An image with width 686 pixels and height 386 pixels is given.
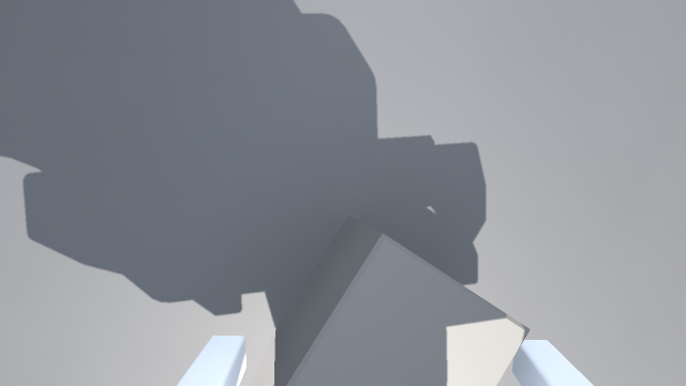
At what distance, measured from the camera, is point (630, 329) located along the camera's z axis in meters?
0.144

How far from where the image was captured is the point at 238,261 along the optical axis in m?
0.119

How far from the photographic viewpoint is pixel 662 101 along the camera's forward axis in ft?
0.469

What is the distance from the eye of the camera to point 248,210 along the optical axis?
11.9 centimetres

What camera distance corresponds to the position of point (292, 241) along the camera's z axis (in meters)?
0.122

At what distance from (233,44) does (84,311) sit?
9.1cm

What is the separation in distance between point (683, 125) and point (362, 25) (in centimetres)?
12.7

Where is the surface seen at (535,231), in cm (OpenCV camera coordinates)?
(6.8, 1.3, 13.6)

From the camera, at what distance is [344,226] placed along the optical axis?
4.71 inches

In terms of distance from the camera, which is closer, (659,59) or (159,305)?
(159,305)

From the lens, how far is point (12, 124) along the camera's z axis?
0.108 m

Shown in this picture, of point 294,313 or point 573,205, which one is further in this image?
point 573,205

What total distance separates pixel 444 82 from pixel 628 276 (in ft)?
0.330

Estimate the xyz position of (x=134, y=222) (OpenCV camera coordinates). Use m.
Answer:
(-0.062, 0.009, 0.114)

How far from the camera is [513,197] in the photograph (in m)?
0.134

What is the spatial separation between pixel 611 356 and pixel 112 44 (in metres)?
0.199

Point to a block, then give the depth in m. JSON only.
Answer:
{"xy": [389, 322], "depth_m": 0.083}
